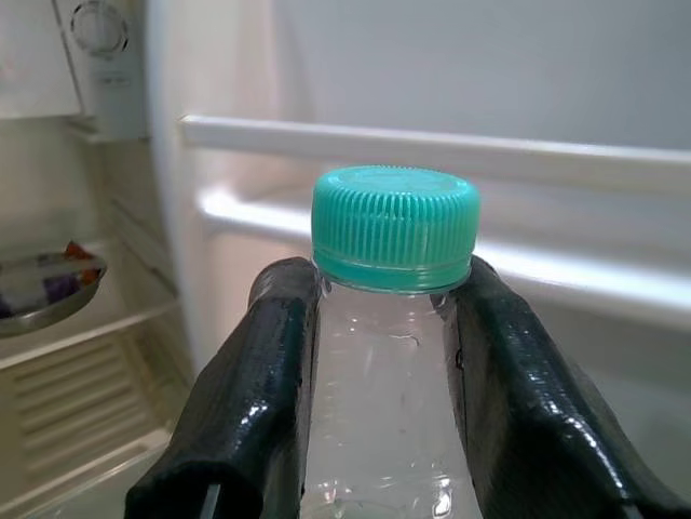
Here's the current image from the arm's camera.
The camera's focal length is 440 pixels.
### For a 6 cm opening, is the cap seen at (395,227) narrow enough?
1) Yes
2) No
1

### For the thermostat dial seen at (96,27) and the cap seen at (395,227), which is farther from the camera?
1) the thermostat dial
2) the cap
1

